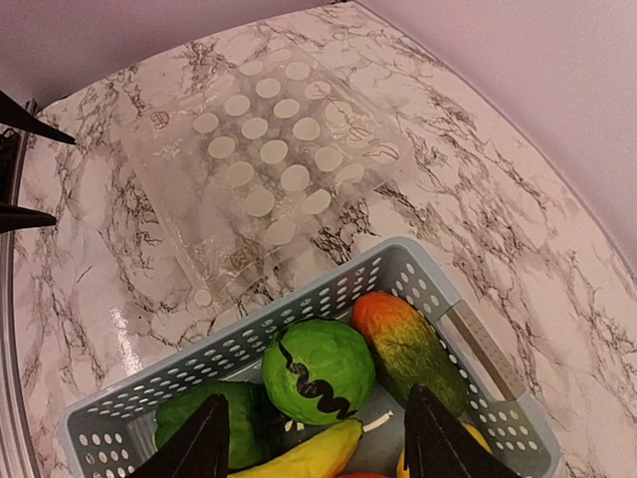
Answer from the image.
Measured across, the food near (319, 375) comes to seven centimetres.
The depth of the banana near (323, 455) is nineteen centimetres.
